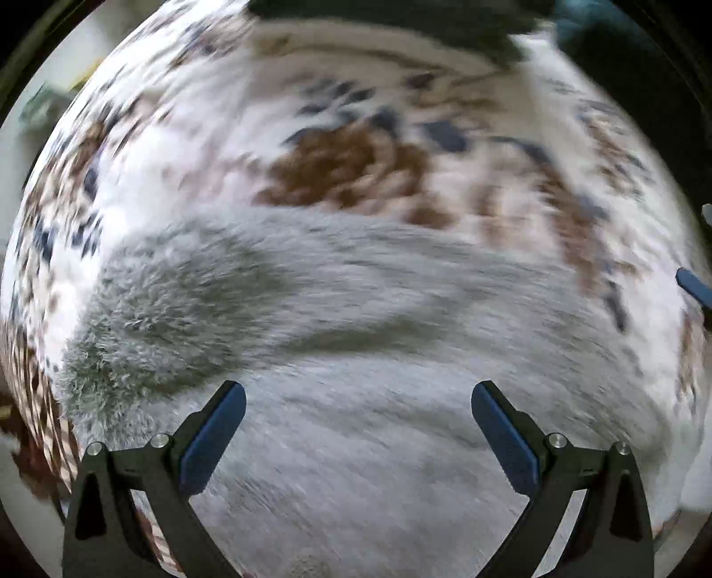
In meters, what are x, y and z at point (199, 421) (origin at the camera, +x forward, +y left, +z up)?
(0.076, 0.054, -0.041)

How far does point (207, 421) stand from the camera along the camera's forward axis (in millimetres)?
77

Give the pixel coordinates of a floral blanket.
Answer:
[356, 169]

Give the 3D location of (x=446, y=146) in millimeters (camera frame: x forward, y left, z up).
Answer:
(242, -93, 162)

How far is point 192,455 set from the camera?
0.061 metres

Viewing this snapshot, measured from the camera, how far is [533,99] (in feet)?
0.867

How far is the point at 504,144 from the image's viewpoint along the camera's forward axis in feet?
0.814

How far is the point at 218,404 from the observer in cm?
8.8

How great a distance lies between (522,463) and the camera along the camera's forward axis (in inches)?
2.35

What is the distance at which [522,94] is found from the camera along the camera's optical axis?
0.866ft

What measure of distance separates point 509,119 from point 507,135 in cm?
3.8

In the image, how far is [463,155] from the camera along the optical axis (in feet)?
0.791

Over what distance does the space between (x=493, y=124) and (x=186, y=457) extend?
1.291 feet
